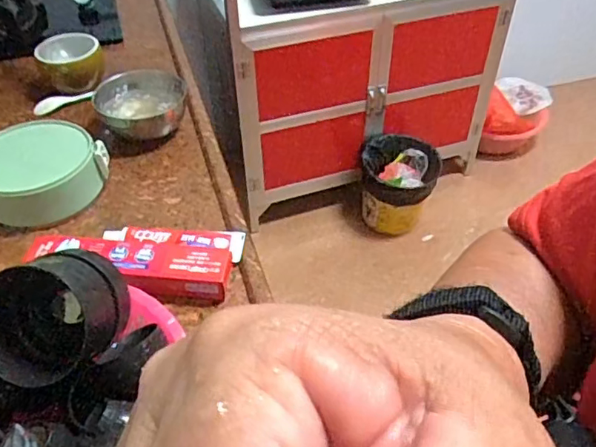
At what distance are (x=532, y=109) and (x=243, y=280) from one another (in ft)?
5.12

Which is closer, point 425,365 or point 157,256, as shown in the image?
point 425,365

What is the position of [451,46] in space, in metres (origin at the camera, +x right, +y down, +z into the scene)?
(0.412, -0.473, 1.456)

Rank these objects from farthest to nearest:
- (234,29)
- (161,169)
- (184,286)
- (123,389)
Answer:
(234,29) > (161,169) > (184,286) > (123,389)

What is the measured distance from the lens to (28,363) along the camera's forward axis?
0.42m

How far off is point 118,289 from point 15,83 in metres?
0.60

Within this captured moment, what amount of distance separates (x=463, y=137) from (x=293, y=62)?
0.64 metres

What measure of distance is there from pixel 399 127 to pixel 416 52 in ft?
0.70

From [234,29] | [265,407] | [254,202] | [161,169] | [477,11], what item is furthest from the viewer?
[254,202]

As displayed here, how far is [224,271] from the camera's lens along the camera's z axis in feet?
1.84

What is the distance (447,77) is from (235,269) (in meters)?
1.13

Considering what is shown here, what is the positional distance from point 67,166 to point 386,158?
3.421 feet

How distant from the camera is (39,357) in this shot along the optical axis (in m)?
0.42

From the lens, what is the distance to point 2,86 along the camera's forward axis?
2.929 feet

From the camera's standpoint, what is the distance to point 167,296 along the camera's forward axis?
1.867 ft

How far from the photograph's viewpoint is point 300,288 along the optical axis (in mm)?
1510

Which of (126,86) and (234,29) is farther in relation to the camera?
(234,29)

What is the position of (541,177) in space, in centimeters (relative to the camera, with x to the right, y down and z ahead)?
(80.2, -15.0, 179.3)

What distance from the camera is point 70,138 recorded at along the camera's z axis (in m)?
0.68

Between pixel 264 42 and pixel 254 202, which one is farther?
pixel 254 202

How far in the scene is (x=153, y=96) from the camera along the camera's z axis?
79.5cm

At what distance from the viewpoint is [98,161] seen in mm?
670

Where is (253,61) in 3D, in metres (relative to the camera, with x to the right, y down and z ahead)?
(-0.106, -0.388, 1.304)
